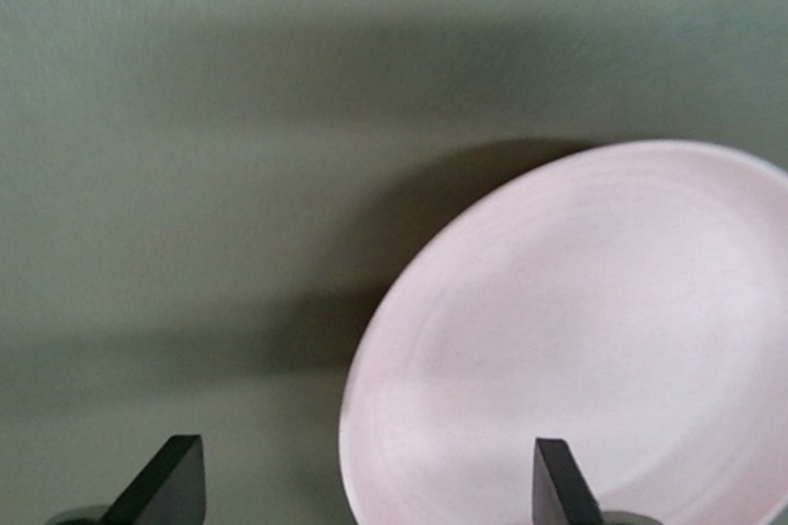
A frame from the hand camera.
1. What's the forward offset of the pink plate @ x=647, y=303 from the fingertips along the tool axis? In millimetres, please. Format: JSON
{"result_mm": 88}
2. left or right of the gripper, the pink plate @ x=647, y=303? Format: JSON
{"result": "right"}
